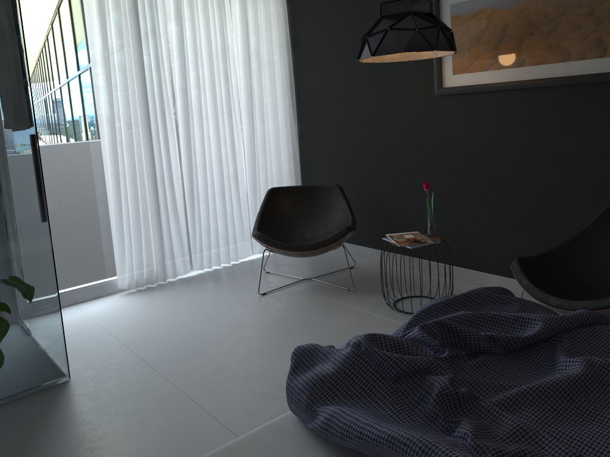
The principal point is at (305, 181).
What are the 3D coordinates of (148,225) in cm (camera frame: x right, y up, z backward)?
(-123, -34, -411)

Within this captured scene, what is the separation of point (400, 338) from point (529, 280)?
1.38 meters

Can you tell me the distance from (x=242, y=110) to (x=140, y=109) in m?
0.90

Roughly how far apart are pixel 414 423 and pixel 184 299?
2.82 m

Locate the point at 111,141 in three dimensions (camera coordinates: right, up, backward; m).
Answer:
(-1.43, 0.29, -3.90)

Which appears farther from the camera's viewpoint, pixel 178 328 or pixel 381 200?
pixel 381 200

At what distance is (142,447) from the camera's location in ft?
6.93

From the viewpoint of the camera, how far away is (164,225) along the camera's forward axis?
13.9 ft

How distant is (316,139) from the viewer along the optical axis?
482cm

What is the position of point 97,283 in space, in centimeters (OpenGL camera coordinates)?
(-157, -77, -398)

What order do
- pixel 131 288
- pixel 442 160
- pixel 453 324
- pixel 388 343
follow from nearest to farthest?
pixel 388 343
pixel 453 324
pixel 442 160
pixel 131 288

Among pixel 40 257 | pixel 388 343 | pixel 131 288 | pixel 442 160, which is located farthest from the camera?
pixel 131 288

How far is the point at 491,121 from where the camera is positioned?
11.3 feet

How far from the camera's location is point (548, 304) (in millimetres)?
2400

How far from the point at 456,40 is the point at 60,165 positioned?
2927 mm

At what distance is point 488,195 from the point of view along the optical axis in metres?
3.52

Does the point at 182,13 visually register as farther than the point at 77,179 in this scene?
Yes

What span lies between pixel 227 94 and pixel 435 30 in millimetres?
2076

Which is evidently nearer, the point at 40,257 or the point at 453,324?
the point at 453,324

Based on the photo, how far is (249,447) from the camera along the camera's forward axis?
136cm

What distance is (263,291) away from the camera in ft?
12.6

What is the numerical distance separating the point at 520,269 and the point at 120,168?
9.41 ft

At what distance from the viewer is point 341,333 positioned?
305 centimetres
